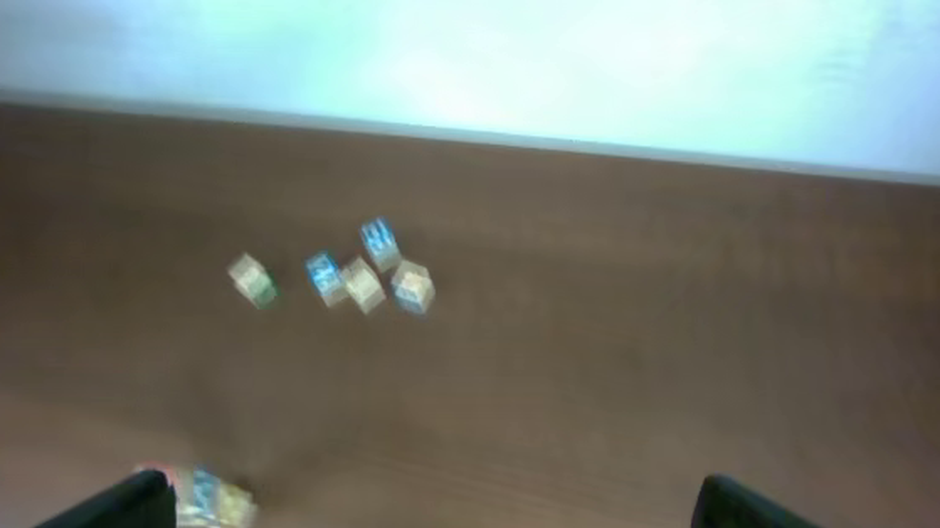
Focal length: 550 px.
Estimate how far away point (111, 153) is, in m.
0.739
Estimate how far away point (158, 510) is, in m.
0.090
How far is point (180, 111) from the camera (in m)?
0.760
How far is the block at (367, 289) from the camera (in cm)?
61.9
